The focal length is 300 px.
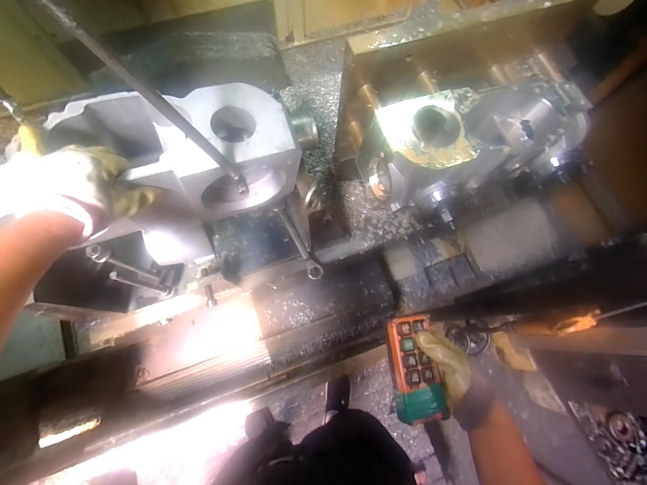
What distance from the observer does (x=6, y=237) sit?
294 millimetres

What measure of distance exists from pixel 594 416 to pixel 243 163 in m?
0.992

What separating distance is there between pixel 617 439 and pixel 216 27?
2.024 meters

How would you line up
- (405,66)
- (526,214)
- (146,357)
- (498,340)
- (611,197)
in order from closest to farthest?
(405,66) → (498,340) → (146,357) → (611,197) → (526,214)

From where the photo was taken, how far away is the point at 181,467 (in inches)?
47.13

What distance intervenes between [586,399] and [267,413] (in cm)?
107.7

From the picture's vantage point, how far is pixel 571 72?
1055 millimetres

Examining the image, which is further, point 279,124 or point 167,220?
point 167,220

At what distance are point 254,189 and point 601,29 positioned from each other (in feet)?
4.011

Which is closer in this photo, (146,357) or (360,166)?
(360,166)

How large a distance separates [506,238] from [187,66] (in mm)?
1722

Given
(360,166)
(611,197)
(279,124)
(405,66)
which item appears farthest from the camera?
(611,197)

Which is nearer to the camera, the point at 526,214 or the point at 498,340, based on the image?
the point at 498,340

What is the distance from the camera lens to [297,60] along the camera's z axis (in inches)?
64.76

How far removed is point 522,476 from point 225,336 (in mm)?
880

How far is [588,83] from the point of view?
3.333ft

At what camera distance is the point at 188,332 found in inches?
40.78

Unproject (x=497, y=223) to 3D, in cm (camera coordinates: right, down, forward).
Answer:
(83.4, -8.9, 143.0)

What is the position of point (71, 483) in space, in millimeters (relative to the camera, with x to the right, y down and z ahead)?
(-896, 857, 1067)

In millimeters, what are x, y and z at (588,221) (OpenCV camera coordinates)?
(1153, -91, 1294)

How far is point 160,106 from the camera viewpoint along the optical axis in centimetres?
33.1

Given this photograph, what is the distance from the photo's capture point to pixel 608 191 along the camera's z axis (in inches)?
45.41

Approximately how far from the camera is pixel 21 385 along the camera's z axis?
1.109m
